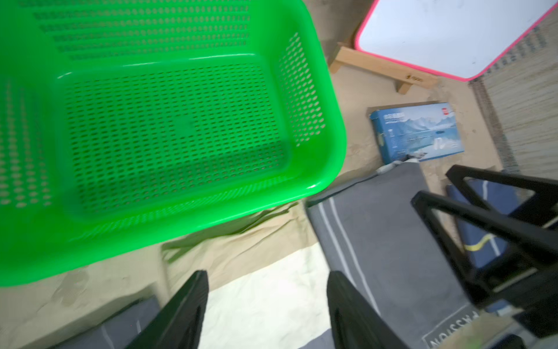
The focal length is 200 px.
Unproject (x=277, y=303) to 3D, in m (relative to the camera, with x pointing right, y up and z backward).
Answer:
(-0.002, -0.167, -0.276)

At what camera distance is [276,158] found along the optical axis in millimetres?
302

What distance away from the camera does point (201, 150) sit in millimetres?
271

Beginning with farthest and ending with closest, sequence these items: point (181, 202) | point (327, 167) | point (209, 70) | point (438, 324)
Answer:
1. point (438, 324)
2. point (209, 70)
3. point (181, 202)
4. point (327, 167)

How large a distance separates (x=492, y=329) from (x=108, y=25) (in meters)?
0.726

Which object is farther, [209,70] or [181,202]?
[209,70]

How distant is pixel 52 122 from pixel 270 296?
0.347 metres

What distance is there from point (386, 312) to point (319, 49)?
0.357m

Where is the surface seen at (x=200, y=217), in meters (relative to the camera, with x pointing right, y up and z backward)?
(-0.077, -0.038, -0.187)

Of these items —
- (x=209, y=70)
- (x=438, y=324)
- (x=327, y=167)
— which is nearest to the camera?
(x=327, y=167)

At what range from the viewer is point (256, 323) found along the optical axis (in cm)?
26.5

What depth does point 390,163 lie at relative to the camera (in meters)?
0.342

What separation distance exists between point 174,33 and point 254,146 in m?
0.172

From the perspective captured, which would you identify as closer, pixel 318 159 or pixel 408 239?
pixel 318 159

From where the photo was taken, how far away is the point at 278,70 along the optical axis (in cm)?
30.3

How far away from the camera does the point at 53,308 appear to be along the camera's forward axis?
0.696 feet

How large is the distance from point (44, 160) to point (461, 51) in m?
0.595

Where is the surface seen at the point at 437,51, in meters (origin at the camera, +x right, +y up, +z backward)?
(0.248, 0.180, -0.312)

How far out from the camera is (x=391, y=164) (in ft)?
1.117

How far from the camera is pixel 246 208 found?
200 millimetres

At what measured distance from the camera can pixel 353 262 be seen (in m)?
0.309

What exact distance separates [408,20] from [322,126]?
18.8cm

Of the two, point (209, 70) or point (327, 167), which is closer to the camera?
point (327, 167)
